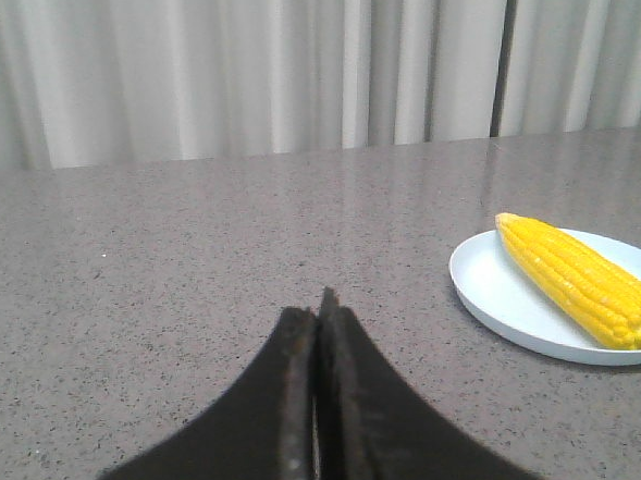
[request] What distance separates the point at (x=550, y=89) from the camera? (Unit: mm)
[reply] 861mm
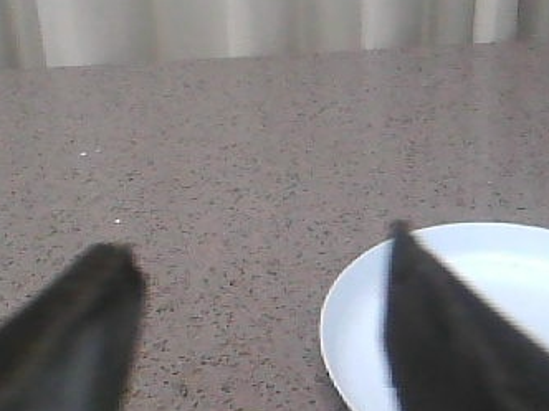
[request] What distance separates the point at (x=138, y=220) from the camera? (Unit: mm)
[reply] 531mm
